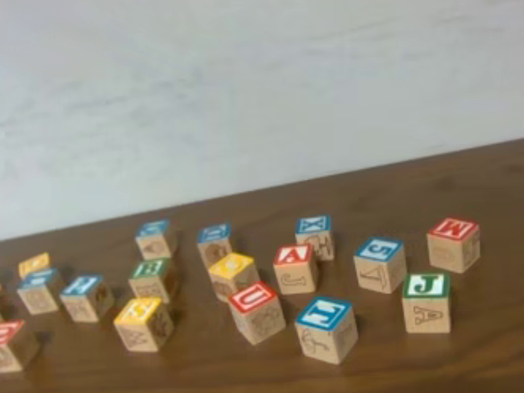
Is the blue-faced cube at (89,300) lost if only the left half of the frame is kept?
no

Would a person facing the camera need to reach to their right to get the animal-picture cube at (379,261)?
no

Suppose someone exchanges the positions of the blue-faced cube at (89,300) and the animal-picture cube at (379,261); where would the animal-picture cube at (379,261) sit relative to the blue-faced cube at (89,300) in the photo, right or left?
left

